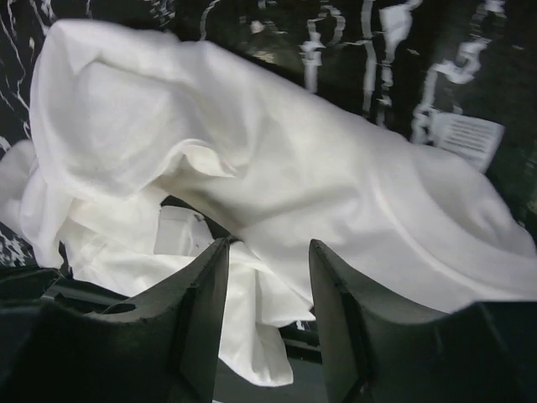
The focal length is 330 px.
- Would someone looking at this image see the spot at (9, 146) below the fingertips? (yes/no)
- No.
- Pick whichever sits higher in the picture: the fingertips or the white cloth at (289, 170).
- In the picture, the white cloth at (289, 170) appears higher than the fingertips.
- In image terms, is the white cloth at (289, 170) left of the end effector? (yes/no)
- no
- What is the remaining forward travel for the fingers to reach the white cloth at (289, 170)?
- About 7.6 centimeters along the axis.
